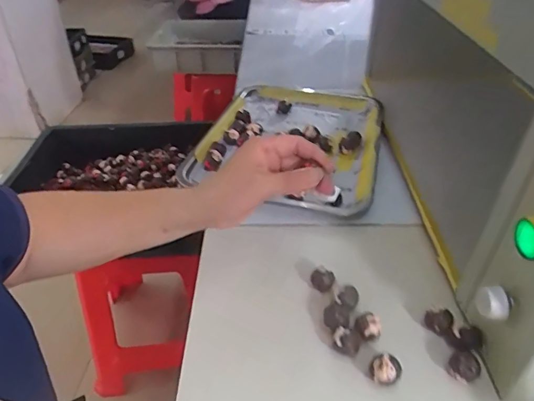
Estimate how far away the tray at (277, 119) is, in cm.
66.6
